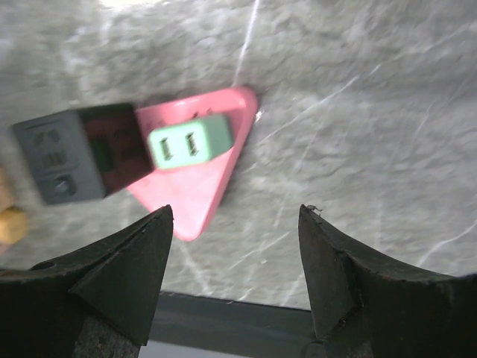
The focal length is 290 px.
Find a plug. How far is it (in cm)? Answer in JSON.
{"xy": [192, 142], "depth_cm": 17.4}
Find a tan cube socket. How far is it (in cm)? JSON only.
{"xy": [13, 227], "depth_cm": 36.4}
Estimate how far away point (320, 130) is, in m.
0.233
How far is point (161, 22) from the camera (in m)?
0.218
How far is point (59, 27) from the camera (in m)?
0.237
